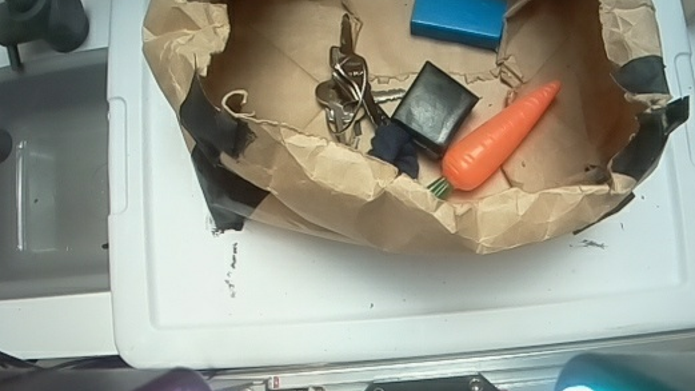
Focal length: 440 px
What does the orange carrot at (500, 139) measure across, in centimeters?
2.6 cm
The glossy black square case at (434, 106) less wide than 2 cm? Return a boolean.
False
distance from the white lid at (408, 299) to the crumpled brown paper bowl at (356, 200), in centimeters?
12.8 cm
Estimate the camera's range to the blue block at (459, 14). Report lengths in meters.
0.292 m
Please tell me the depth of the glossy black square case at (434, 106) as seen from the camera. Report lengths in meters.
0.281 m
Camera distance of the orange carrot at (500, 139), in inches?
10.9 in
